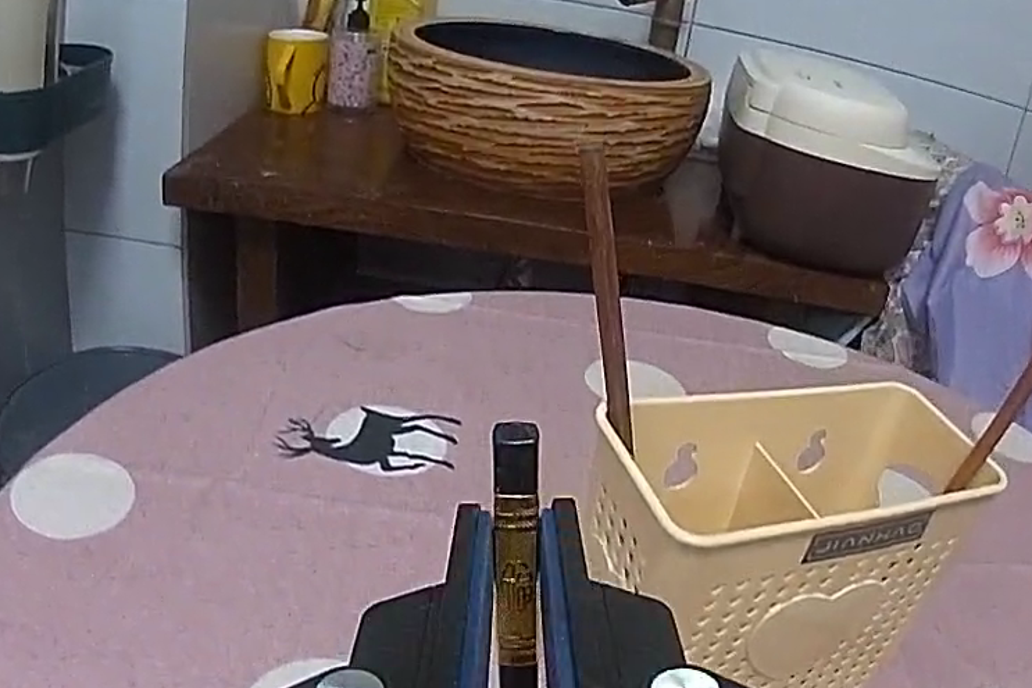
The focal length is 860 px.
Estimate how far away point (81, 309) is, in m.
1.00
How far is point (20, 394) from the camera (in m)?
0.87
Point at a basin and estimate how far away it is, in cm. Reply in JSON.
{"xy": [495, 102], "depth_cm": 83.9}
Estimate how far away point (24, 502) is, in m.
0.39
